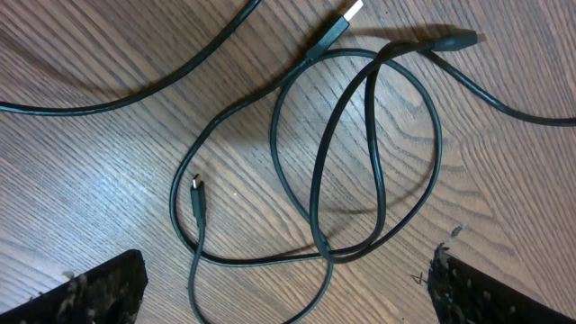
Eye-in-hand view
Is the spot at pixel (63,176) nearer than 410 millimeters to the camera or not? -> yes
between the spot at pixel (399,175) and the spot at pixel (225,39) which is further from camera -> Between the spot at pixel (225,39) and the spot at pixel (399,175), the one that lies farther from the camera is the spot at pixel (399,175).
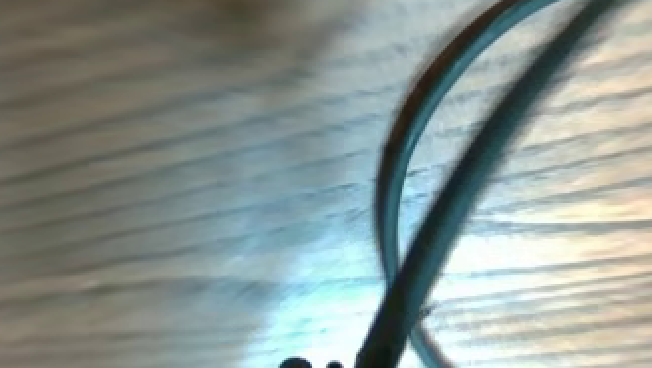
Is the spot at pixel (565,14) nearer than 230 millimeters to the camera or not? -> yes
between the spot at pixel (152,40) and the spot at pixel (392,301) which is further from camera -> Between the spot at pixel (392,301) and the spot at pixel (152,40), the one that lies farther from the camera is the spot at pixel (392,301).
